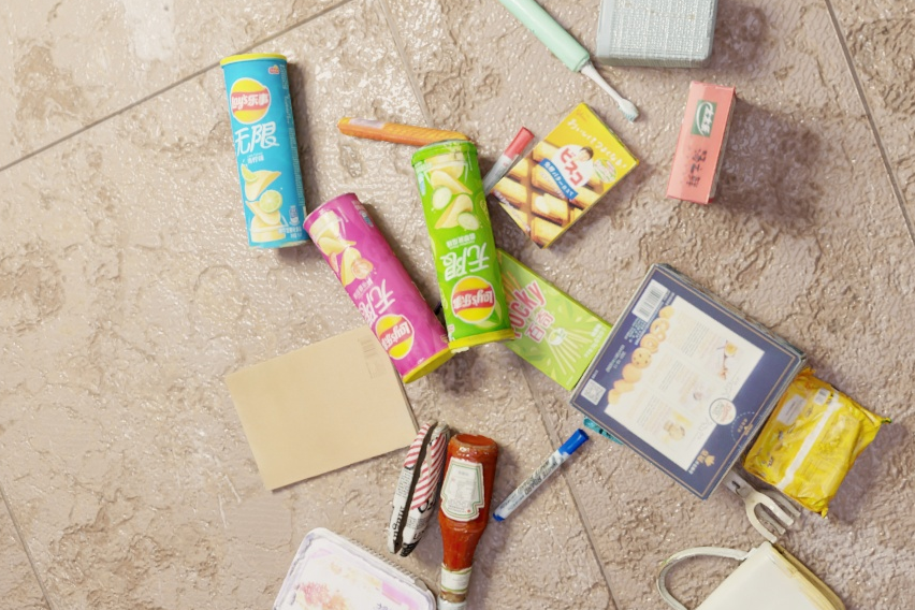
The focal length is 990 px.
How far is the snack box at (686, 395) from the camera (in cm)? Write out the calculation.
Opposite edges: (609, 333), (759, 432)
True size across the line of sight ≈ 18.7 cm
Apparent size = √((759 - 609)² + (432 - 333)²) = 180 px
Distance = focal length · true size / apparent size = 990 · 18.7 / 180 = 102.8 cm
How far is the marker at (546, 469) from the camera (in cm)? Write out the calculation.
Opposite edges: (495, 520), (585, 432)
True size across the line of sight ≈ 14.2 cm
Apparent size = √((585 - 495)² + (520 - 432)²) = 126 px
Distance = focal length · true size / apparent size = 990 · 14.2 / 126 = 111.6 cm
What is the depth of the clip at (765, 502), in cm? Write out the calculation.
Opposite edges: (730, 470), (789, 529)
True size across the line of sight ≈ 9.0 cm
Apparent size = √((789 - 730)² + (529 - 470)²) = 83 px
Distance = focal length · true size / apparent size = 990 · 9.0 / 83 = 107.3 cm
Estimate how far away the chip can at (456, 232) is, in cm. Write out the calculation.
Opposite edges: (439, 142), (481, 344)
True size across the line of sight ≈ 21.9 cm
Apparent size = √((481 - 439)² + (344 - 142)²) = 206 px
Distance = focal length · true size / apparent size = 990 · 21.9 / 206 = 105.2 cm
